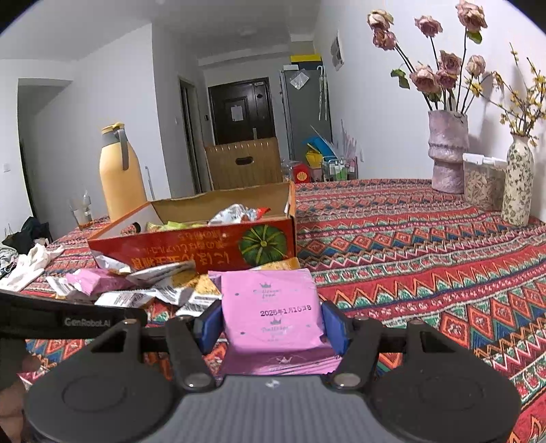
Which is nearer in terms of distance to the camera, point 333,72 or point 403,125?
point 403,125

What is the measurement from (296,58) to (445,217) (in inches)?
128.34

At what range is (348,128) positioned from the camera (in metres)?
2.126

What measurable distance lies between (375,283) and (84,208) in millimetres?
880

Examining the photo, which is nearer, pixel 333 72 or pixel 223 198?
pixel 223 198

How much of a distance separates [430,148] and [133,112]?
305.5 cm

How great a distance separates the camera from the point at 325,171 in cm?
212.9

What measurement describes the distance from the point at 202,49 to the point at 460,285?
489.3 cm

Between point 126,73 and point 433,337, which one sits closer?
point 433,337

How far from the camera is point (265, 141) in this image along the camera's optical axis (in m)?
1.292

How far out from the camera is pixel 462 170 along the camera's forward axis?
0.549 metres

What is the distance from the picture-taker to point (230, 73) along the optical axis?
4011 millimetres

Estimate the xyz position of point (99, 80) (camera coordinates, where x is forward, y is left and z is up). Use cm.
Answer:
(213.1, 222.2, 211.2)

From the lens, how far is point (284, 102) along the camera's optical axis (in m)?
2.775

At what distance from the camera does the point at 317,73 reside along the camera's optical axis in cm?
258.5

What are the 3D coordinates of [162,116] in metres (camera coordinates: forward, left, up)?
(2.550, 1.328, 1.555)

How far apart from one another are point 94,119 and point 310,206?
334.5 centimetres

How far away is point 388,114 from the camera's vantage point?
47.61 inches

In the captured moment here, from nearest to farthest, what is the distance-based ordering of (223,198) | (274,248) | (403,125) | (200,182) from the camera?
(274,248) < (223,198) < (403,125) < (200,182)

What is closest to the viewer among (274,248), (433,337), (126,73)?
(433,337)

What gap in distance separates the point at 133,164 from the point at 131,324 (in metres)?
0.747

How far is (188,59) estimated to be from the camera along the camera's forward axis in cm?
317.7

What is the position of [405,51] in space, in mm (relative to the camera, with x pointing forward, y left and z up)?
(796, -613, 901)
